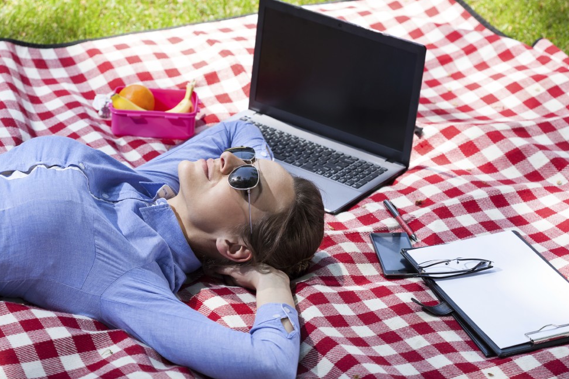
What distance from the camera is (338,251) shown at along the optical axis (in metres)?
2.63

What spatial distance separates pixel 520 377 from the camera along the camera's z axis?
2079 millimetres

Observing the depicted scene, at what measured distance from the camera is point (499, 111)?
12.6ft

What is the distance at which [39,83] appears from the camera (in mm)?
3677

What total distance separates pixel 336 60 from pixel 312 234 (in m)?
1.24

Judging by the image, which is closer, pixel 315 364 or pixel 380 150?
pixel 315 364

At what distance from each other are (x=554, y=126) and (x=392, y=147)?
1011 mm

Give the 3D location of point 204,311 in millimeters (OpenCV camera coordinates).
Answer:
(-279, 425, 2242)

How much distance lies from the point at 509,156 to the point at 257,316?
1.82 m

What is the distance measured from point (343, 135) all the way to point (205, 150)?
76 centimetres

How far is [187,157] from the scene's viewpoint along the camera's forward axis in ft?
9.33

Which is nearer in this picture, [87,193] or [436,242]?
[87,193]

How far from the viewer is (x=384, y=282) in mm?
2523

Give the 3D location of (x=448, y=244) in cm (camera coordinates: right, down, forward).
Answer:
(67, 22, 263)

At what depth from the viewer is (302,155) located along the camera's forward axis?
3.25 metres

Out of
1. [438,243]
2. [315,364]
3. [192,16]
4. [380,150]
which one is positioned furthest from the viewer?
[192,16]

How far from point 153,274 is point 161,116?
1.39 meters

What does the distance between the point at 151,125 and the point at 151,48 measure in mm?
944

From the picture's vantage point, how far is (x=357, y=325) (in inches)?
89.9

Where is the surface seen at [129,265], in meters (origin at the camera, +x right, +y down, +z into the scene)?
(-0.50, 0.25, 2.09)

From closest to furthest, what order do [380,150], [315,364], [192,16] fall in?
[315,364] → [380,150] → [192,16]

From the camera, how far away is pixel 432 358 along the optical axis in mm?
2160
